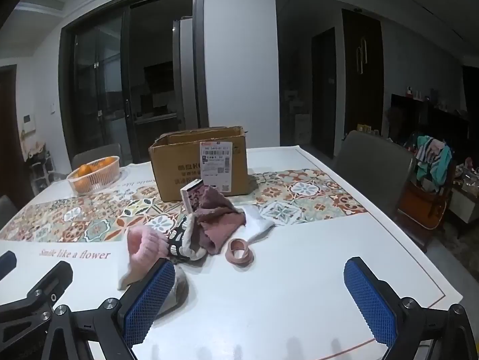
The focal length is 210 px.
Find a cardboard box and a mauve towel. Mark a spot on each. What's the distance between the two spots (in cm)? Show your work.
Cardboard box: pixel (174, 154), depth ≈ 44.2 cm
Mauve towel: pixel (219, 219), depth ≈ 38.6 cm
Offset in the image plane ≈ 18.4 cm
Depth offset = 44.2 - 38.6 = 5.6 cm
Straight-line distance = sqrt(offset in the image plane^2 + depth offset^2) = sqrt(18.4^2 + 5.6^2) = 19.2 cm
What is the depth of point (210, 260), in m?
0.324
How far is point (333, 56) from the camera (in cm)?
233.3
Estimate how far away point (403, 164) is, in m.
0.432
